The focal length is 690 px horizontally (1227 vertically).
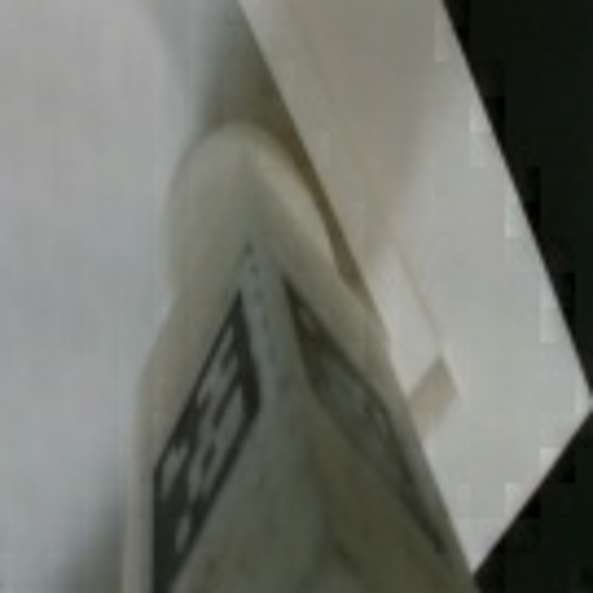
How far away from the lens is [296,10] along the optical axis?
11.7cm

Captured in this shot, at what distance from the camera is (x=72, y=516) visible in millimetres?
155

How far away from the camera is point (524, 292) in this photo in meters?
0.13

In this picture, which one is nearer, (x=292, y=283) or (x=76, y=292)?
(x=292, y=283)

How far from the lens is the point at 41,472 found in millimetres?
152

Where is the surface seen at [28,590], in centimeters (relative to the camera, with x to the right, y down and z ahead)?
(-6.2, 3.8, 15.6)

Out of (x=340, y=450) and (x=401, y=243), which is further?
(x=401, y=243)

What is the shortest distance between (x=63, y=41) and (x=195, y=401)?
0.216ft

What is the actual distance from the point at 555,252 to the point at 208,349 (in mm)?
98

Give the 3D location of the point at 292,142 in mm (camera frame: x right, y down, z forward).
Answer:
(-1, -18, 147)

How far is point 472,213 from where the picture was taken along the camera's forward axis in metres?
0.13

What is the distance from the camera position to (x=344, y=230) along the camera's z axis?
0.12m

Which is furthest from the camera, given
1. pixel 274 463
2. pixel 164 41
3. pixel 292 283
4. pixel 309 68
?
pixel 164 41

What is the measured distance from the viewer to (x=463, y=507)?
140 millimetres

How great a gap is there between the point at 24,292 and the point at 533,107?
0.369ft

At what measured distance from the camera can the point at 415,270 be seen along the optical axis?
0.423 feet

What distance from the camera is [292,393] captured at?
0.236 ft

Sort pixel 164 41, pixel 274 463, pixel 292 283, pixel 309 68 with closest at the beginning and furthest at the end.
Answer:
pixel 274 463
pixel 292 283
pixel 309 68
pixel 164 41

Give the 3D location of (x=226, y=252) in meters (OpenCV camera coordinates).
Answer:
(-0.011, -0.004, 0.105)

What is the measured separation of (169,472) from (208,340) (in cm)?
1.2

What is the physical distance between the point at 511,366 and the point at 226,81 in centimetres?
6.4

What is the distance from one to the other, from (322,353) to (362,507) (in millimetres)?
20

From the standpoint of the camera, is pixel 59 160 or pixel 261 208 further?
pixel 59 160
